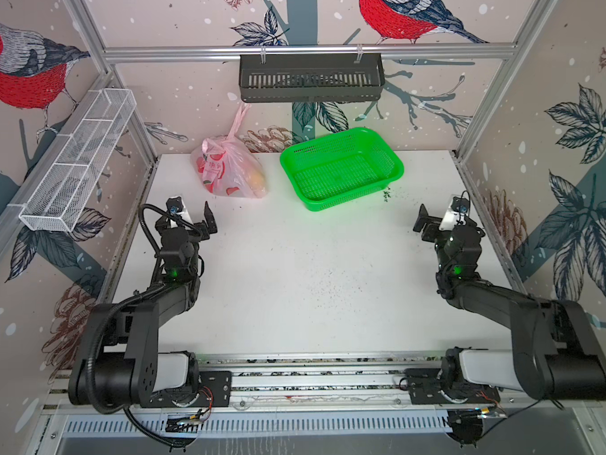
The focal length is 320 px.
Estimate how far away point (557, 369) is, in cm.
42.3
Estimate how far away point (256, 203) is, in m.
1.085
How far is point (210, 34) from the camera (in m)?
0.946
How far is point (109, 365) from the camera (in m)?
0.431
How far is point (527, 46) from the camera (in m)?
0.935
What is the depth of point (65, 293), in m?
0.818
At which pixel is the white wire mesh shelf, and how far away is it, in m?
(108, 110), 0.947 m
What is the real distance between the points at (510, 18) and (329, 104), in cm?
56.7
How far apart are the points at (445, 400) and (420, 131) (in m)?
0.856
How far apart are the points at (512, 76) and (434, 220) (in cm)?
57.5
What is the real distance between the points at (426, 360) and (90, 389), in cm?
73.9
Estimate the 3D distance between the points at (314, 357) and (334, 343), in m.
0.061
